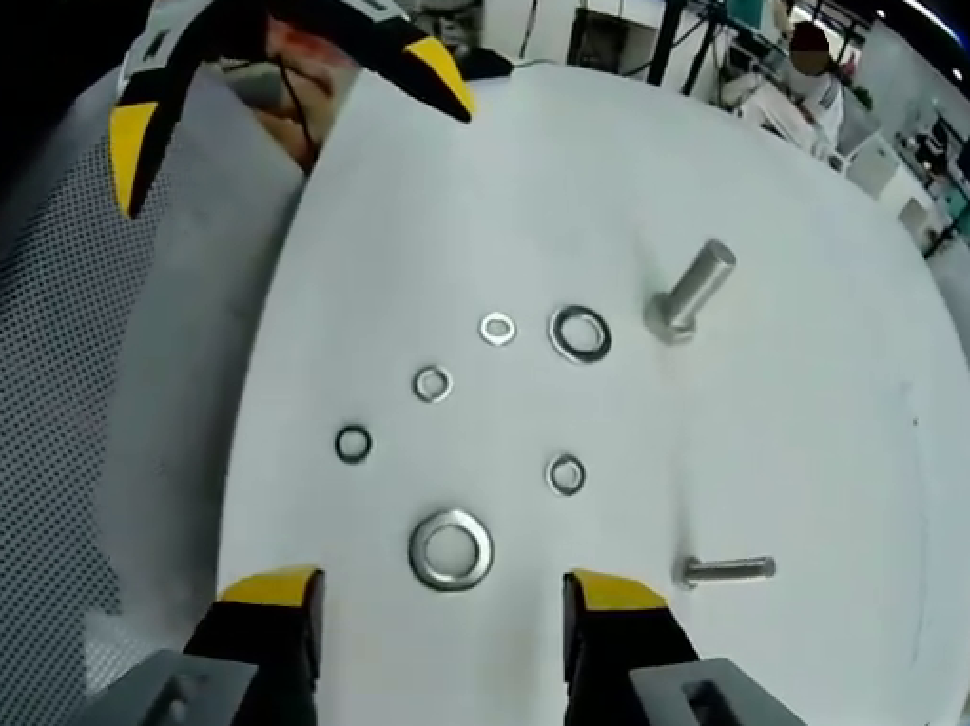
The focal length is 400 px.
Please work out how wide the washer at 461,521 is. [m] ~0.034 m
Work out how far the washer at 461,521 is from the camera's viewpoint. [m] ~0.164 m
